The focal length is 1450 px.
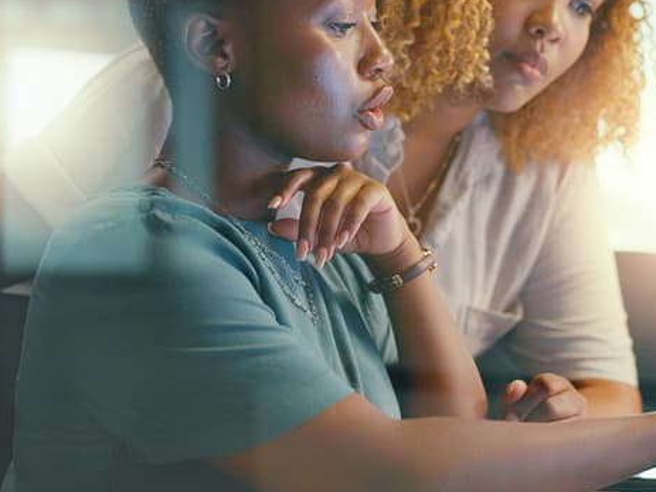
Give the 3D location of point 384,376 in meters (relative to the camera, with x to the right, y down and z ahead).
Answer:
(0.04, 0.09, 1.01)

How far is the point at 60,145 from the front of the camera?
135 centimetres

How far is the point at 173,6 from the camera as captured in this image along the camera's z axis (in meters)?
0.92

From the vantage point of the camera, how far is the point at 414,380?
1.04 meters

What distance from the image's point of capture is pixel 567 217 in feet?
4.37

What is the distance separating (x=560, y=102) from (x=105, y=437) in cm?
54

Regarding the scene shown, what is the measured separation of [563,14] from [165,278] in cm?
48

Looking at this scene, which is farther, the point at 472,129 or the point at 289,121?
the point at 472,129

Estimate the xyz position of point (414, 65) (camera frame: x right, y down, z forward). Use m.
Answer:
(0.07, -0.14, 1.15)

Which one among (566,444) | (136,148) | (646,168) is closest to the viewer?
(566,444)

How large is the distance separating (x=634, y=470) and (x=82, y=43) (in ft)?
4.08

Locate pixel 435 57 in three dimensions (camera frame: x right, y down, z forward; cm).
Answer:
(9, -15, 114)

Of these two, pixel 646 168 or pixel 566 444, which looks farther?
pixel 646 168

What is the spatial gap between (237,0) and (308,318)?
0.21 meters

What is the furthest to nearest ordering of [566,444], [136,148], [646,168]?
[646,168] > [136,148] > [566,444]

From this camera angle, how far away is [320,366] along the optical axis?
2.69 feet

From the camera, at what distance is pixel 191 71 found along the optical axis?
3.02 ft

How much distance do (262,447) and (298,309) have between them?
0.16 m

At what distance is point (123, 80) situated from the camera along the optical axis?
1.24m

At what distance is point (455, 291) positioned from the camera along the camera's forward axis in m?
1.25

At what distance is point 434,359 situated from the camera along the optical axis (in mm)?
1060

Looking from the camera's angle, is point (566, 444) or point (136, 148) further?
point (136, 148)

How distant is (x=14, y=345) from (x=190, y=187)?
16cm
